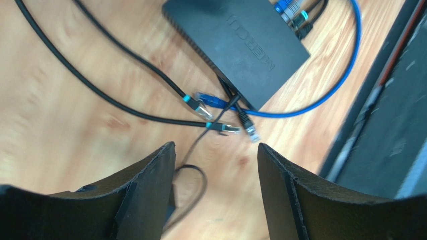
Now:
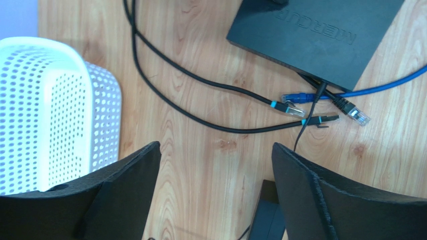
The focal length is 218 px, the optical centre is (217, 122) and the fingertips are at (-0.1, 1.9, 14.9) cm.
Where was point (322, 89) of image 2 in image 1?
[235, 100]
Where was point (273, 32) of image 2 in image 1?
[212, 26]
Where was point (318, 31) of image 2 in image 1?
[250, 47]
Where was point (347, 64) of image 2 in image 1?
[261, 87]
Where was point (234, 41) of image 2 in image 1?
[170, 13]
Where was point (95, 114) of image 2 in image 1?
out of view
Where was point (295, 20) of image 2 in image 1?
[235, 27]
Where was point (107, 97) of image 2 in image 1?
out of view
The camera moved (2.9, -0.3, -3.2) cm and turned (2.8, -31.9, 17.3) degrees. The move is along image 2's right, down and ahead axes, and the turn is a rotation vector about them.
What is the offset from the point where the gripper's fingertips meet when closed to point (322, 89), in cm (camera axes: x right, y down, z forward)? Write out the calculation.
In image 1: (235, 100)
Lens distortion: small
Without the rotation = (235, 100) rotated by (-2.8, 31.9, -17.3) degrees = (368, 80)
Parallax in x = 368 − 322 = 46 px
Pixels from centre = 368 − 217 = 151 px
Depth = (focal length × move right − pixels from centre × move ahead) ÷ parallax = (218 × 2.9 − 151 × (-3.2)) ÷ 46 = (632.2 − (-483.2)) ÷ 46 = 1115.4 ÷ 46 = 24.2 cm
Right of the camera = (x − centre x) × depth ÷ focal length = (322 − 217) × 24.2 ÷ 218 = 11.7 cm
Down from the camera = (y − centre y) × depth ÷ focal length = (89 − 122) × 24.2 ÷ 218 = -3.7 cm
Offset = (right, down, depth) − fingertips = (11.7, -3.7, 24.2) − (-0.1, 1.9, 14.9) = (11.8, -5.6, 9.3) cm
Is that point where the fingertips would close? no
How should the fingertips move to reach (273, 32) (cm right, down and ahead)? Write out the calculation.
In image 1: (212, 26)
Lens distortion: small
Without the rotation = (212, 26) rotated by (-2.8, 31.9, -17.3) degrees = (310, 15)
Parallax in x = 310 − 273 = 37 px
Pixels from centre = 310 − 217 = 93 px
Depth = (focal length × move right − pixels from centre × move ahead) ÷ parallax = (218 × 2.9 − 93 × (-3.2)) ÷ 37 = (632.2 − (-297.6)) ÷ 37 = 929.8 ÷ 37 = 25.1 cm
Right of the camera = (x − centre x) × depth ÷ focal length = (273 − 217) × 25.1 ÷ 218 = 6.4 cm
Down from the camera = (y − centre y) × depth ÷ focal length = (32 − 122) × 25.1 ÷ 218 = -10.4 cm
Offset = (right, down, depth) − fingertips = (6.4, -10.4, 25.1) − (-0.1, 1.9, 14.9) = (6.5, -12.3, 10.2) cm
Is that point where the fingertips would close? no
